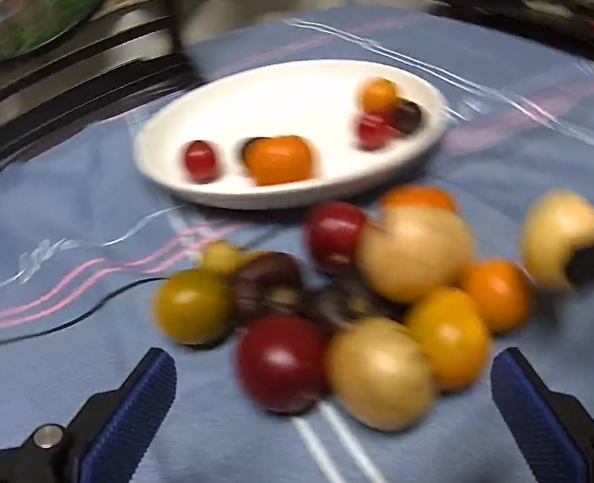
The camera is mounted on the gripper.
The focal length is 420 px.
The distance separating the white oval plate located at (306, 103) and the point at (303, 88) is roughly 2.6 centimetres.
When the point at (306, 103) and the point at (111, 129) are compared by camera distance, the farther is the point at (111, 129).
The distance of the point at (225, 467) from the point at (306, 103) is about 33.5 centimetres.
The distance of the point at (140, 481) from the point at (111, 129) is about 41.7 centimetres.
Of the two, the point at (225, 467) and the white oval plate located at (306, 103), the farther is the white oval plate located at (306, 103).
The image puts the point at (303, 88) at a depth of 40.9 centimetres.
